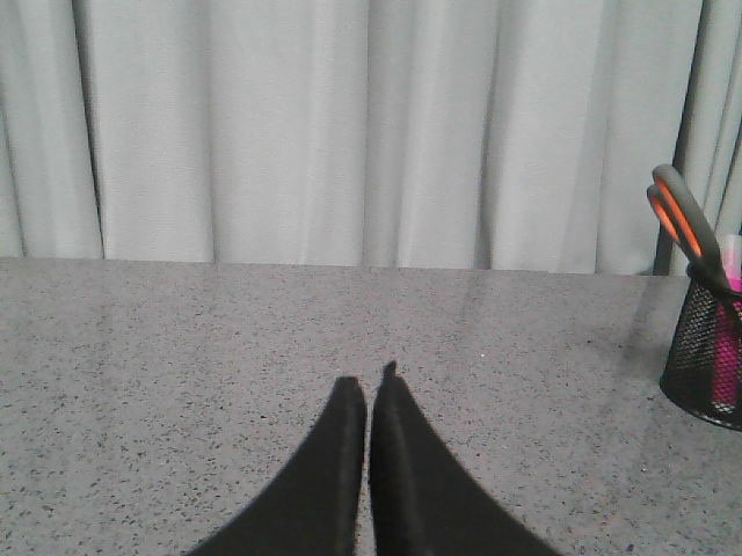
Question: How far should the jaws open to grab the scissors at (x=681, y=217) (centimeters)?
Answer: A grasp on the scissors at (x=681, y=217) requires a jaw opening of about 2.8cm.

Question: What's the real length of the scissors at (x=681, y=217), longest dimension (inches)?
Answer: In the real world, the longest dimension of the scissors at (x=681, y=217) is about 3.5in.

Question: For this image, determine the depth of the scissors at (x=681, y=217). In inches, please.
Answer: The camera is separated from the scissors at (x=681, y=217) by 15.0in.

